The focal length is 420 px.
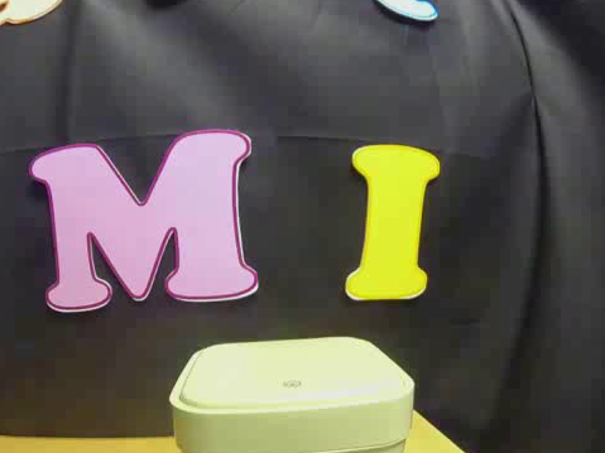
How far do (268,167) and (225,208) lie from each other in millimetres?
99

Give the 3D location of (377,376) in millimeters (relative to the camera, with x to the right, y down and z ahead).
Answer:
(61, 128, 289)

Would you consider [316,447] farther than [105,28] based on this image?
No

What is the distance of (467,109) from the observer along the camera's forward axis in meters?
0.691

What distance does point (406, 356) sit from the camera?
27.21 inches

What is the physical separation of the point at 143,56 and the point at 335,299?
557 mm

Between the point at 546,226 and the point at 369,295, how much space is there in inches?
16.32

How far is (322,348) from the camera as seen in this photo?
15.53 inches

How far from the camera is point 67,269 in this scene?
551 millimetres

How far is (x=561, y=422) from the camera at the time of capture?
58.1 cm

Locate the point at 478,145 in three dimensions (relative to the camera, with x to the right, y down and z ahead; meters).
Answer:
(0.329, -0.187, 0.697)

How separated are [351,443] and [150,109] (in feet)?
1.885

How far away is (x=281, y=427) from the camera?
0.779ft

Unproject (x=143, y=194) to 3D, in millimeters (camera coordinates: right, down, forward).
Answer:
(-236, -62, 578)

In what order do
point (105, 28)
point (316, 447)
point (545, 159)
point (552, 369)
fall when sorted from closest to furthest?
point (316, 447), point (105, 28), point (552, 369), point (545, 159)

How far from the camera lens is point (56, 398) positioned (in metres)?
0.563

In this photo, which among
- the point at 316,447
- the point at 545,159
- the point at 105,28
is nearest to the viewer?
the point at 316,447

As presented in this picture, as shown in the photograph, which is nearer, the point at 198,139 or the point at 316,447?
the point at 316,447

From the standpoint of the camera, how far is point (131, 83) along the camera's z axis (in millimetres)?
567

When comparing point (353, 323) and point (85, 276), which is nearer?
point (85, 276)

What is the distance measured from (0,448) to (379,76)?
1.092 m

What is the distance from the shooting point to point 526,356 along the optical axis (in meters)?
0.709

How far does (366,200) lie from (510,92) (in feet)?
1.433
